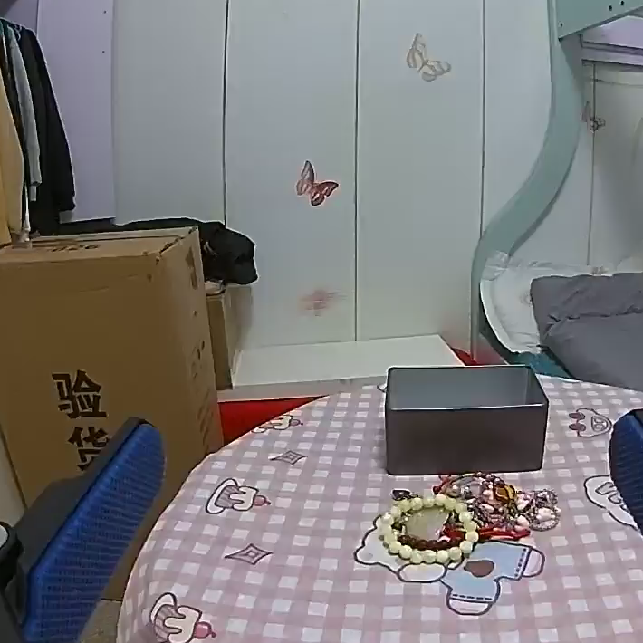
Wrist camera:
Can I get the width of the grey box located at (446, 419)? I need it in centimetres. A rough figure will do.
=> Roughly 14 centimetres.
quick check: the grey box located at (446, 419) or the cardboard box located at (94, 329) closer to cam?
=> Should be the grey box.
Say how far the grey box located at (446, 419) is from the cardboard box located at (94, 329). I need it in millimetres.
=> They're about 749 millimetres apart.
